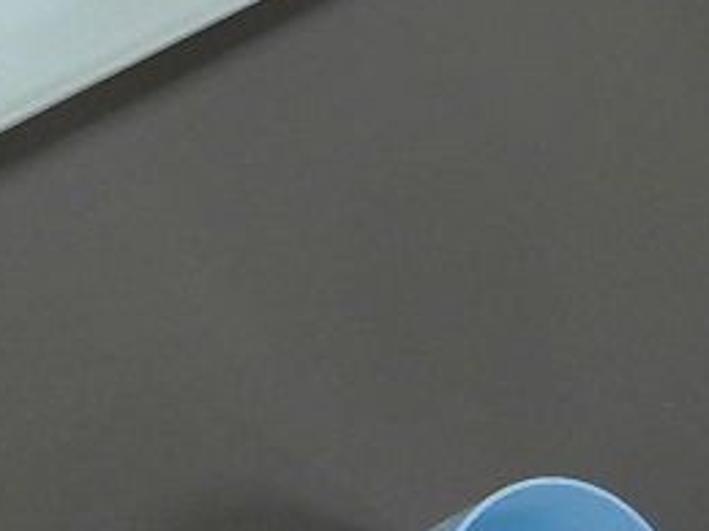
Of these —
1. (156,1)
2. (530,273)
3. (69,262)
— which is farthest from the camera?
(530,273)

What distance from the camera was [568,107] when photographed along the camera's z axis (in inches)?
18.80

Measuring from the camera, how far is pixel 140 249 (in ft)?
1.28

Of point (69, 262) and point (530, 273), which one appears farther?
point (530, 273)

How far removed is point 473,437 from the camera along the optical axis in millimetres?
418

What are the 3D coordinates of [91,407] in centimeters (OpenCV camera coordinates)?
(-7.6, 4.1, 37.1)

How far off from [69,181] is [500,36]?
0.18 m

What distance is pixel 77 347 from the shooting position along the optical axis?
1.228 ft

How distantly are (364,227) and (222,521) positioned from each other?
10.8 cm

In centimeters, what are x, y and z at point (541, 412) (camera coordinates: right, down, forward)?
(6.2, 4.9, 43.2)

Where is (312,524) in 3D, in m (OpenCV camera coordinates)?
(-0.013, 0.077, 0.387)

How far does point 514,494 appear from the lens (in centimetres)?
32.8

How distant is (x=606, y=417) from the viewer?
441 mm

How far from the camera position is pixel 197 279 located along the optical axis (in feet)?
1.30

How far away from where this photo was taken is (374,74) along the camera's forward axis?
446 millimetres

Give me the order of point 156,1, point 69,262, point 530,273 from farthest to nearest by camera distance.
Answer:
point 530,273
point 156,1
point 69,262

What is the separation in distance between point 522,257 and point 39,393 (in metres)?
0.17

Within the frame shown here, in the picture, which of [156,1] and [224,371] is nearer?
[224,371]

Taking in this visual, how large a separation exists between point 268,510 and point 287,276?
7.4cm

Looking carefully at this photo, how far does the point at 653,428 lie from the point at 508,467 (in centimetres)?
6.1

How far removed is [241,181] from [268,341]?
0.05 m

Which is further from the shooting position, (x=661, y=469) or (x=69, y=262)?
(x=661, y=469)

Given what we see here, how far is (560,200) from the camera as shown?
0.46 meters
